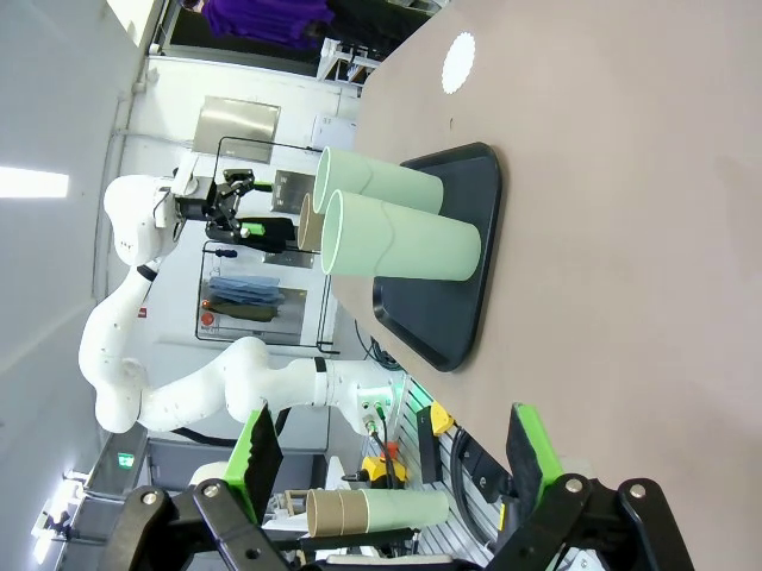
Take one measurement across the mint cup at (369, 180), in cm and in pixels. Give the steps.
Actual span ≈ 16.5 cm
Opposite edges: (316, 180), (441, 180)
Apparent span = 441 - 316 = 125 px
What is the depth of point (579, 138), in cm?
32.1
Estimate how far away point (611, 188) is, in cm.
28.6
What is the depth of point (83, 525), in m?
2.639
